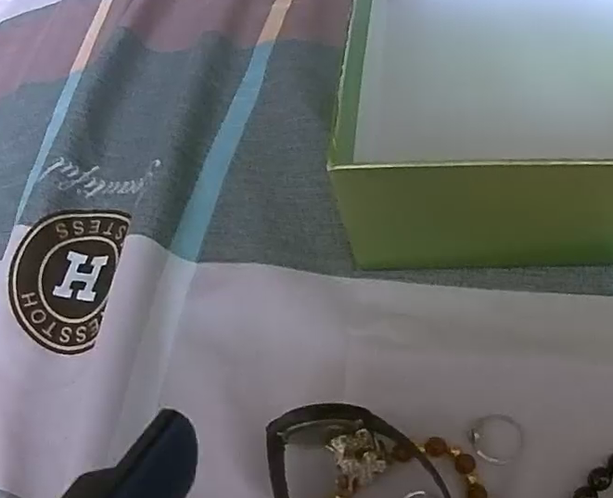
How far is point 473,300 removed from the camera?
230 millimetres

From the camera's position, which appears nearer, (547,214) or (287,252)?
(547,214)

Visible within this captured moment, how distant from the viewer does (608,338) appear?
206 mm

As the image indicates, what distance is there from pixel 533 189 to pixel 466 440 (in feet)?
0.32

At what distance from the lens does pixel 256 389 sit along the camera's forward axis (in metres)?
0.23

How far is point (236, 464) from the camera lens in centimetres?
21.7

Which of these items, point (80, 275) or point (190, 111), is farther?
point (190, 111)

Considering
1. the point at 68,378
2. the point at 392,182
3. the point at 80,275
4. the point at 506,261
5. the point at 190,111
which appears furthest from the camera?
the point at 190,111

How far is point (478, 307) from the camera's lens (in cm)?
22.8

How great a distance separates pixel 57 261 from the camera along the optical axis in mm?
285

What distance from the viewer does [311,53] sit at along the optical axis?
33.0cm

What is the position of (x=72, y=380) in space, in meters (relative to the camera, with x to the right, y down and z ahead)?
(-0.114, 0.061, 0.253)

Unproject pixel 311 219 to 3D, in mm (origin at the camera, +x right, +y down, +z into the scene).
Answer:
(2, -14, 268)

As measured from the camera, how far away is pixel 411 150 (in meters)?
0.28

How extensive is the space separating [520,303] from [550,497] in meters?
0.08

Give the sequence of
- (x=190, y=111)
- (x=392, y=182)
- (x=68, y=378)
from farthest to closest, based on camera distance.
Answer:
1. (x=190, y=111)
2. (x=68, y=378)
3. (x=392, y=182)

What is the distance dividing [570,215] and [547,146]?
79 mm

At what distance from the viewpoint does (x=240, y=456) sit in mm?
218

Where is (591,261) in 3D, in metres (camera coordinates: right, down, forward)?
(0.120, 0.005, 0.221)

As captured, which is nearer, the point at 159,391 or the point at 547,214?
the point at 547,214

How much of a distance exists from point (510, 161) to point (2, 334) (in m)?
0.24

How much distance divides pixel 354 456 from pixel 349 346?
4.6 centimetres
